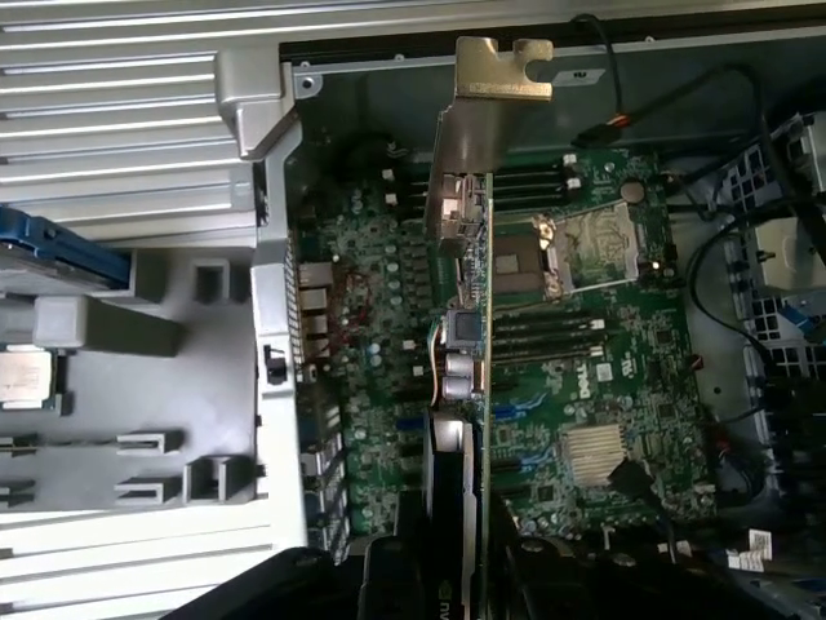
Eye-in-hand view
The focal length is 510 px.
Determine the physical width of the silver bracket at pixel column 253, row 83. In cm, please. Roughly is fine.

4

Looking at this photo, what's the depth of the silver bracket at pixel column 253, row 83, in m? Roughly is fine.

0.26

